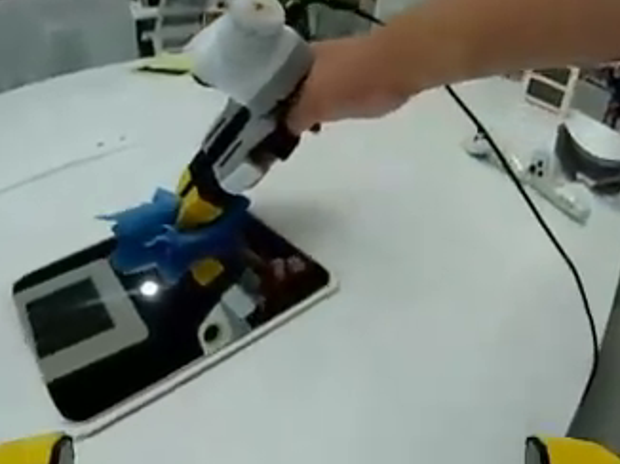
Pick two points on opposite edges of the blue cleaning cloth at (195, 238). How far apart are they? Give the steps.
Real size ~ 11.1 cm
Endpoints: (113, 231), (240, 242)
Size in pixels = sqrt((240 - 113)**2 + (242 - 231)**2) = 127 px
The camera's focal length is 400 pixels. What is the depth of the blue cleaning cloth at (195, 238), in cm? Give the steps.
Distance from the camera = focal length * real size / size in pixels = 400 * 11.1 / 127 = 35.0 cm
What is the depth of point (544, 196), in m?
0.518
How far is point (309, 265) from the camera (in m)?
0.337
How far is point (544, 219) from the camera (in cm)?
46.4
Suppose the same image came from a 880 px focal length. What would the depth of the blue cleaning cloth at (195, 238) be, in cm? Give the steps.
Distance from the camera = focal length * real size / size in pixels = 880 * 11.1 / 127 = 76.9 cm
